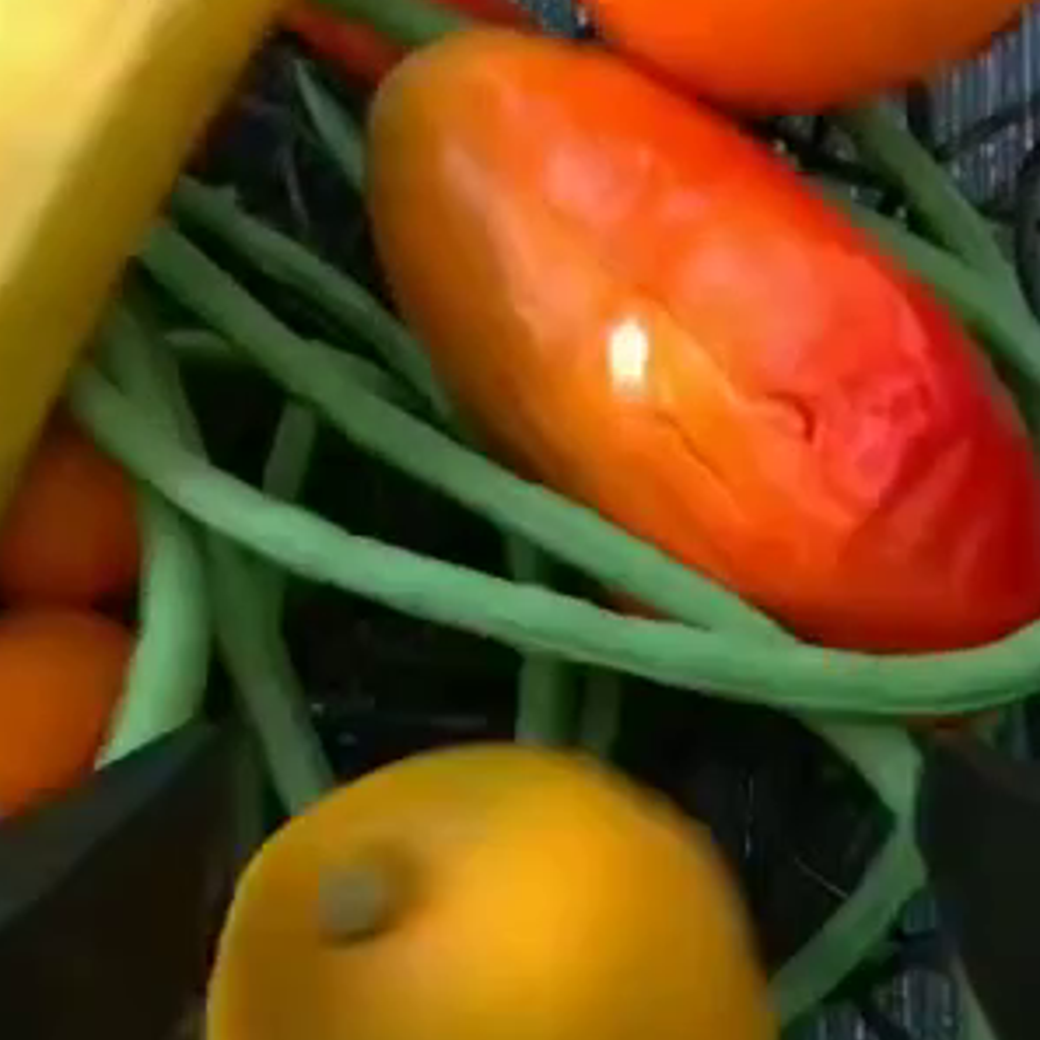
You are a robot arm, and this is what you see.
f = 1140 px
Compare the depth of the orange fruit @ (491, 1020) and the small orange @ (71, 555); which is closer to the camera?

orange fruit

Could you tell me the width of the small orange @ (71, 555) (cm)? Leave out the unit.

1.5

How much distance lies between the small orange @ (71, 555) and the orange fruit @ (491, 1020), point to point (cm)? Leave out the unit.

7.5

